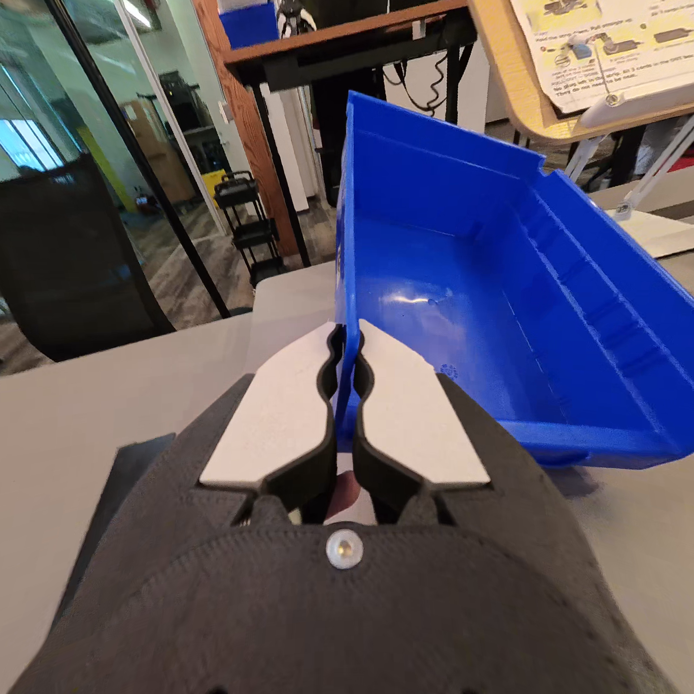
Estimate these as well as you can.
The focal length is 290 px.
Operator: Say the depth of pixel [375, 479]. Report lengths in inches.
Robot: 2.8 in
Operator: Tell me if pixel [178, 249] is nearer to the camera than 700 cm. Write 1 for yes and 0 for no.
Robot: 1
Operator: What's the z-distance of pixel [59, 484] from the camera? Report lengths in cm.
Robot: 35.5 cm
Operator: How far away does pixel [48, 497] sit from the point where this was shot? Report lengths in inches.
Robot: 13.5 in
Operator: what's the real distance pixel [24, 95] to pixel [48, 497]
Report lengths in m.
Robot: 4.895 m
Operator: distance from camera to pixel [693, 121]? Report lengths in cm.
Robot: 35.3 cm
